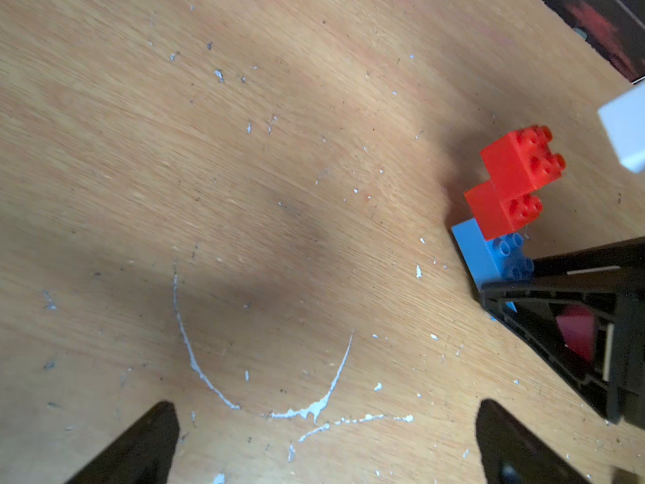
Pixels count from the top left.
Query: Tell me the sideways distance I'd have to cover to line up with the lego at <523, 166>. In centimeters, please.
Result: About 10.8 centimeters to the right.
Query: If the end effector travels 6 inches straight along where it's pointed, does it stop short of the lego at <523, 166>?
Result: No
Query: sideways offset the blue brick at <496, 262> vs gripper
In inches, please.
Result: Should be 4.3 inches to the right.
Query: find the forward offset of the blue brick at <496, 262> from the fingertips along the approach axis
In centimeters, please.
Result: Roughly 10.2 centimeters.
